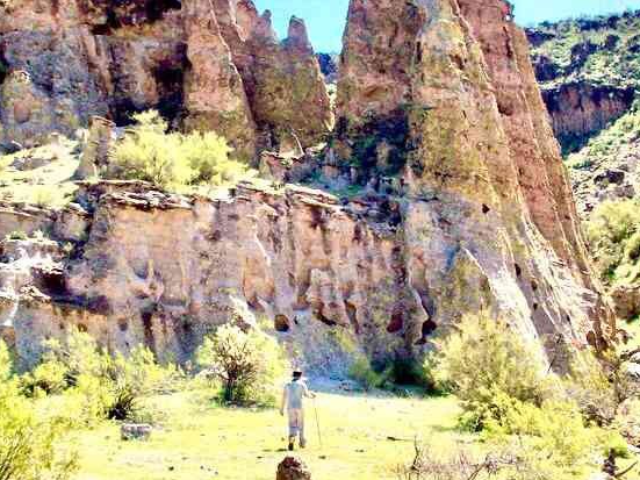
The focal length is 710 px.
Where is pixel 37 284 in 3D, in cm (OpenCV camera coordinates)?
(-857, 134, 2133)

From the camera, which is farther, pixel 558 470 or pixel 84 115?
pixel 84 115

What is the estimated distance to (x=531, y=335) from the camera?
28.8 m

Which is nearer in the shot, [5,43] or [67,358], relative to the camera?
[67,358]

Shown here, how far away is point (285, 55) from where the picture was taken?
37891 mm

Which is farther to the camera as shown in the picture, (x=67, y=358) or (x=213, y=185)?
(x=213, y=185)

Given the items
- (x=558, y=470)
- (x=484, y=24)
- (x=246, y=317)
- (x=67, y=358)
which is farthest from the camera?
(x=484, y=24)

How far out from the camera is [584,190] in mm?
58836

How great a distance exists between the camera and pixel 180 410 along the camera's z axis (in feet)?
59.4

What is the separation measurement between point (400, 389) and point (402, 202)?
869 cm

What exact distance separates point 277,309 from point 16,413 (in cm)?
1860

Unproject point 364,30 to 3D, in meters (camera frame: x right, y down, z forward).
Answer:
(2.13, -10.18, 35.94)

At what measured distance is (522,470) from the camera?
949 centimetres

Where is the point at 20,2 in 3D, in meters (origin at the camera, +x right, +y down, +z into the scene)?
(-14.32, -11.26, 34.55)

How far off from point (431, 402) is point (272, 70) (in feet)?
67.5

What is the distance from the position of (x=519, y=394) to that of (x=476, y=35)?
25.1m

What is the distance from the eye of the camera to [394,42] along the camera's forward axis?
35.7 m

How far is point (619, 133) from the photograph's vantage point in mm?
65556

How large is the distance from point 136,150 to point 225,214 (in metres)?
4.08

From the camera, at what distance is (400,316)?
93.6ft

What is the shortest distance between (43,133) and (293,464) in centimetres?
2597

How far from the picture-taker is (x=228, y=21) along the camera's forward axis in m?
37.8

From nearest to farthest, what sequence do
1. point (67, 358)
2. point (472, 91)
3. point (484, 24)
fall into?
point (67, 358) < point (472, 91) < point (484, 24)
